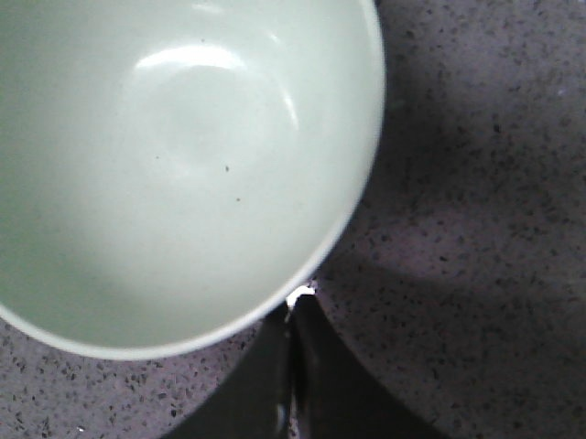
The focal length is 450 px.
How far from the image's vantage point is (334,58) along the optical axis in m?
0.128

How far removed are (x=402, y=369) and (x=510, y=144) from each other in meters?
0.084

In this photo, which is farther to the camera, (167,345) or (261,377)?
(167,345)

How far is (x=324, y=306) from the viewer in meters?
0.160

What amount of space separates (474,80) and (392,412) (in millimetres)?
126

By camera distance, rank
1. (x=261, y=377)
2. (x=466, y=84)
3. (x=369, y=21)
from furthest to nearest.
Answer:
(x=466, y=84), (x=369, y=21), (x=261, y=377)

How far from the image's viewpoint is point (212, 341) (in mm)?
107

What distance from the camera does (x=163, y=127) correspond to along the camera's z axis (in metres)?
0.169

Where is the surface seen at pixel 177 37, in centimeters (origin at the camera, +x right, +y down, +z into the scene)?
(-4.1, -6.2, 16.5)

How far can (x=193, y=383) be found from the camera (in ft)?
0.548

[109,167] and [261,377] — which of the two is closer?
[261,377]

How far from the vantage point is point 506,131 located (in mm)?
152

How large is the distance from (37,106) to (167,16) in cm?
5.3

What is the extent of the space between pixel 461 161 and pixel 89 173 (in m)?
0.130

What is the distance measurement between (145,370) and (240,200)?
2.92 inches

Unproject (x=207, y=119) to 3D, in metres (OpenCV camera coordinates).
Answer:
(-0.031, -0.033, 0.168)

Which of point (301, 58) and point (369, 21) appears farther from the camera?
point (301, 58)

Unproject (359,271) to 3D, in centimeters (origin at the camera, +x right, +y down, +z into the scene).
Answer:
(2.4, 2.2, 15.8)

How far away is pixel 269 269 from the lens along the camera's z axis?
133 mm

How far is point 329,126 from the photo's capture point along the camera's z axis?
14.3 centimetres

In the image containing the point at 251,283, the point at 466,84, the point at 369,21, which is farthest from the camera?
the point at 466,84

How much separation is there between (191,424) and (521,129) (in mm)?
139

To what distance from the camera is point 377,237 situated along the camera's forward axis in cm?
15.8
